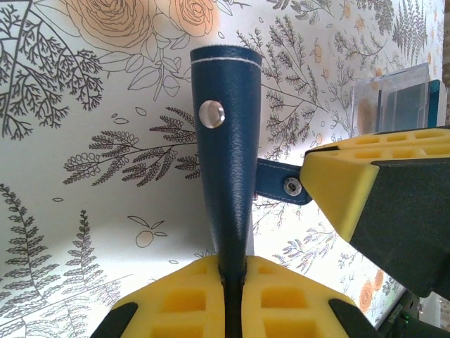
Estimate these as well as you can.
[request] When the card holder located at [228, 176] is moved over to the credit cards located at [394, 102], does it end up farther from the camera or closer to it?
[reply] Farther
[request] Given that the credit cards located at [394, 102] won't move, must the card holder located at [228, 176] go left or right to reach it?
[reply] Right
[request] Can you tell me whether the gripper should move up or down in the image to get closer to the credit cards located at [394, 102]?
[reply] Up
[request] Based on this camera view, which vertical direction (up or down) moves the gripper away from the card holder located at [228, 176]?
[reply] Down
